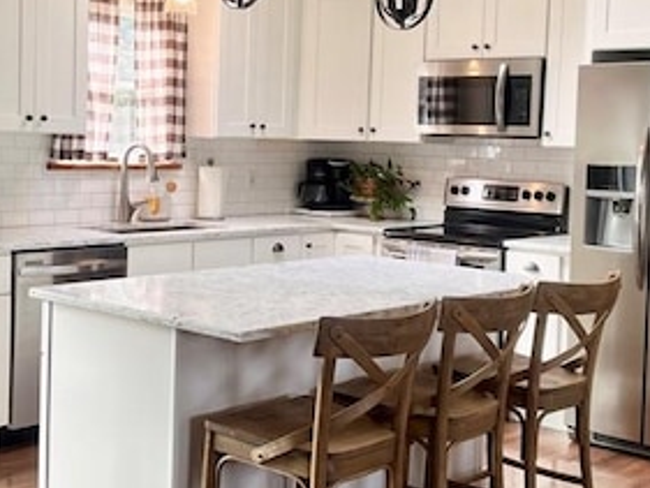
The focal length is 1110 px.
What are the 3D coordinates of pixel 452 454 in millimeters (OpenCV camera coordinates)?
(481, 796, 4260)

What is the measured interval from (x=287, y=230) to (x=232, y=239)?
16.2 inches

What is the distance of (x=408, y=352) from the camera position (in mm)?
3057

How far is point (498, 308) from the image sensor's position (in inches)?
133

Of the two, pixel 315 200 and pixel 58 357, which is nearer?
pixel 58 357

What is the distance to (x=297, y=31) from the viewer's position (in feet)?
21.0

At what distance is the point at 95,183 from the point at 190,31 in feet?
3.38

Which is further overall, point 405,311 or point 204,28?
point 204,28

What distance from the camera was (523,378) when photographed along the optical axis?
378 centimetres

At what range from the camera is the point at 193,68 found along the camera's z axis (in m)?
6.12

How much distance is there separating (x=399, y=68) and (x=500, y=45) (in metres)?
0.68

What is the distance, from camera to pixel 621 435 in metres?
5.16

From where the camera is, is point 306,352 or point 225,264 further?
point 225,264

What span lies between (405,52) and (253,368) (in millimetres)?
3327

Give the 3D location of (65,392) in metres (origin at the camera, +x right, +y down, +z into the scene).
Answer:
(-0.82, 0.47, 3.51)

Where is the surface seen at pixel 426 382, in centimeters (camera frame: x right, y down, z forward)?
(33, 45, 363)

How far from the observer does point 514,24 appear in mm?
5877

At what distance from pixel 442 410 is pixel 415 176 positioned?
140 inches

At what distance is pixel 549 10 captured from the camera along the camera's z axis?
573cm

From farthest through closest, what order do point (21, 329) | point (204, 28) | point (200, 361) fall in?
point (204, 28) > point (21, 329) > point (200, 361)

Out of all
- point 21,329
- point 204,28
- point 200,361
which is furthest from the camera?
point 204,28

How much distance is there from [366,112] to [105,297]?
340 centimetres

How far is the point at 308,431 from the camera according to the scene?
3095 millimetres
